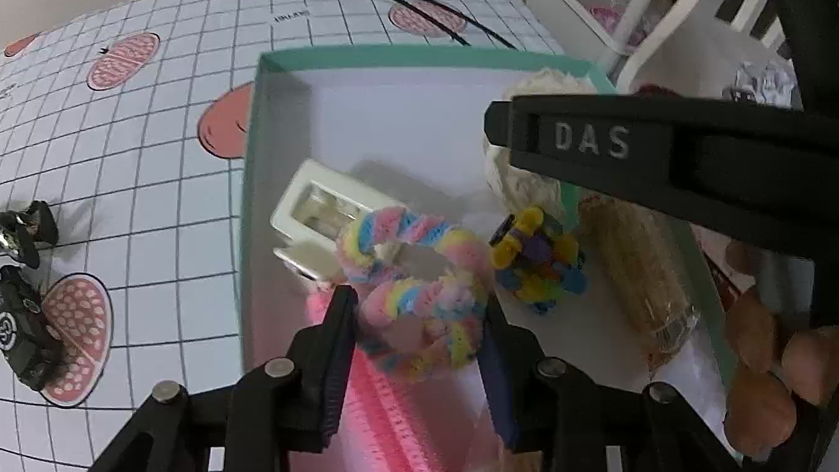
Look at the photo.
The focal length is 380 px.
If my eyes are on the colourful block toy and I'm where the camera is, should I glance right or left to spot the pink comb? Left.
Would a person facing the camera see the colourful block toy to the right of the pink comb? No.
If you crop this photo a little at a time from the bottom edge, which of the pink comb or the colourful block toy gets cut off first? The pink comb.
